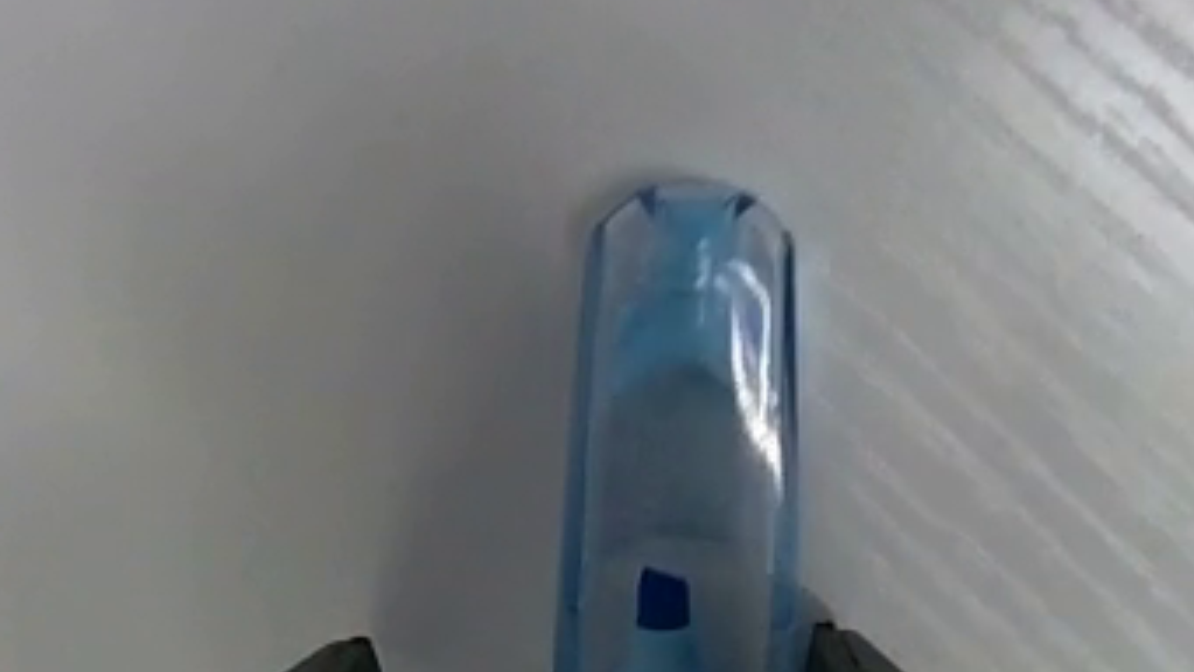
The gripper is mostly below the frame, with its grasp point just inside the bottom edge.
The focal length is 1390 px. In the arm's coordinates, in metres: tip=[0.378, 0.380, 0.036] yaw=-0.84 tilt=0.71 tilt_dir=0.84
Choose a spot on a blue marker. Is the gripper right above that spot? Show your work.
Blue marker: at (677, 617)
Going straight down, the gripper lands at: (592, 665)
Offset right in the picture ≈ 0.010 m
Offset up in the picture ≈ 0.007 m
Picture right, in the arm's axes = (cos(yaw), sin(yaw)) = (cos(-0.84), sin(-0.84)) = (0.667, -0.745)
Picture up, in the arm's axes = (-sin(yaw), cos(yaw)) = (0.745, 0.667)
Move = offset right * picture right + offset up * picture up = 0.010 * (0.667, -0.745) + 0.007 * (0.745, 0.667) = (0.012, -0.003) m
New position = tip + move = (0.378, 0.380) + (0.012, -0.003) = (0.390, 0.377) m
Length of the move = sqrt(0.012^2 + (-0.003)^2) = 0.012 m
Lined up (within 0.02 m)? 0.012 < 0.02, so yes
